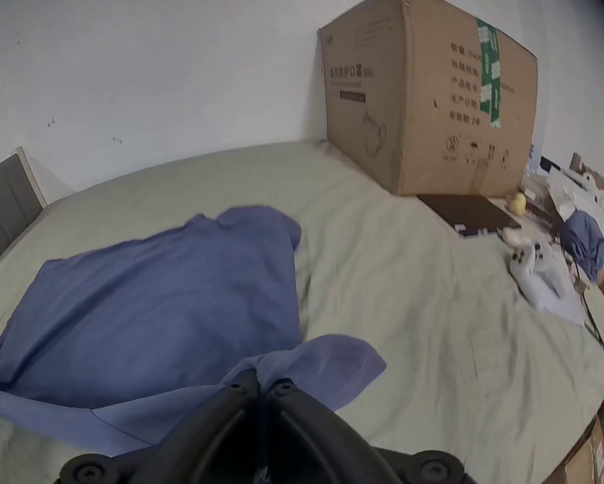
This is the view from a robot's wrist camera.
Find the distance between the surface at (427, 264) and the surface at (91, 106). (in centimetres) Approximately 130.7 centimetres
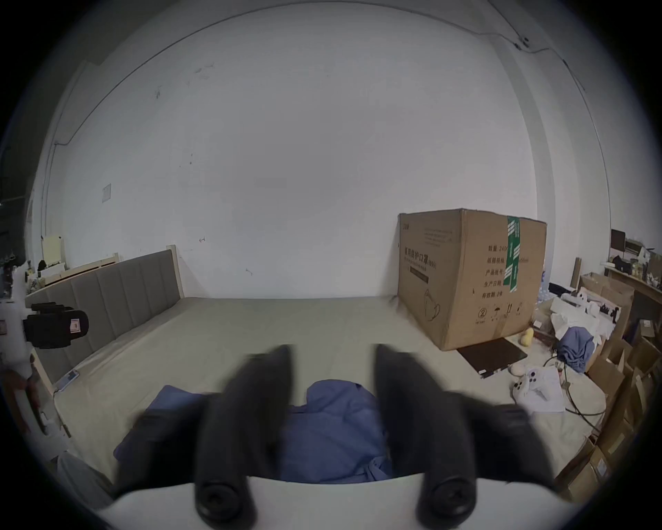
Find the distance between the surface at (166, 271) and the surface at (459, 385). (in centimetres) Approximately 161.0 centimetres
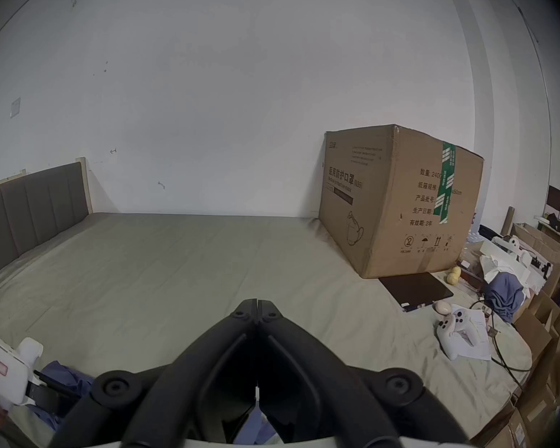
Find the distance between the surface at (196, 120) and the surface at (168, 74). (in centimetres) Approximately 33.9 centimetres
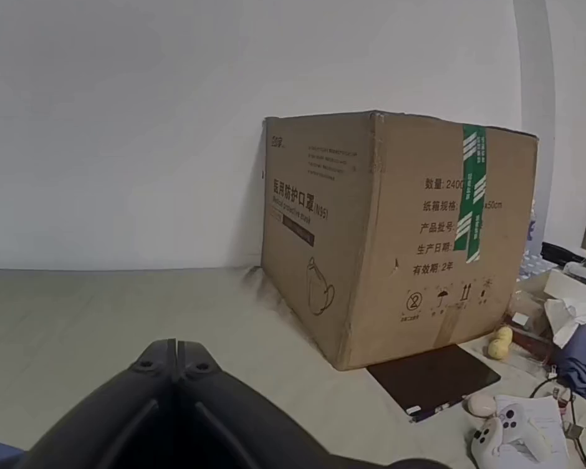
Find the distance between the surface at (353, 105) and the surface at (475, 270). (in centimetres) Approximately 72.3 centimetres
